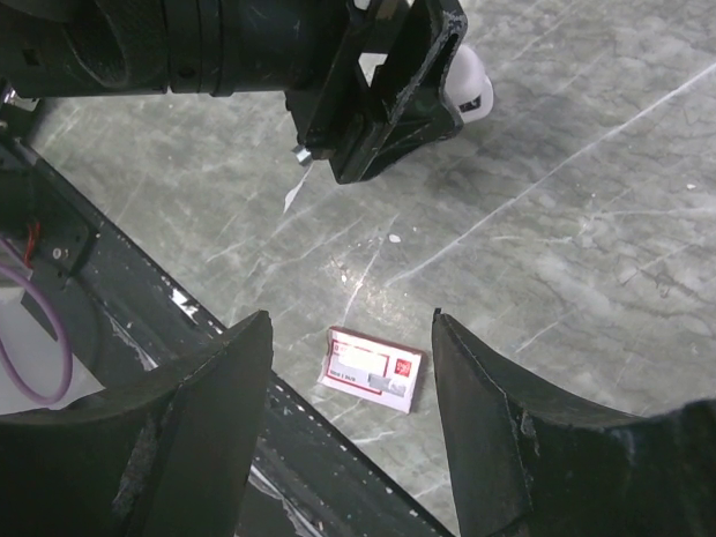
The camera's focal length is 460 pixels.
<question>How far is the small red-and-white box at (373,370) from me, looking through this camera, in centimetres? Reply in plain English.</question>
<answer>The estimated depth of the small red-and-white box at (373,370) from the camera is 29.8 centimetres.</answer>
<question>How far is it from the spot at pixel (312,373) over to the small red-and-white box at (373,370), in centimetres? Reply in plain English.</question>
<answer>The straight-line distance between the spot at pixel (312,373) and the small red-and-white box at (373,370) is 5.3 centimetres.</answer>
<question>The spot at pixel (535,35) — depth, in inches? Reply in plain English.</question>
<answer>From where the picture was taken, the spot at pixel (535,35) is about 10.8 inches away.</answer>
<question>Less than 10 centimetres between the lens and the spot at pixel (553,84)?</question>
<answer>no</answer>
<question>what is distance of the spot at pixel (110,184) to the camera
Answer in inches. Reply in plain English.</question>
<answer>The spot at pixel (110,184) has a depth from the camera of 16.3 inches.</answer>
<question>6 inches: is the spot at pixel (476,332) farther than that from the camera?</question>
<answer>yes</answer>
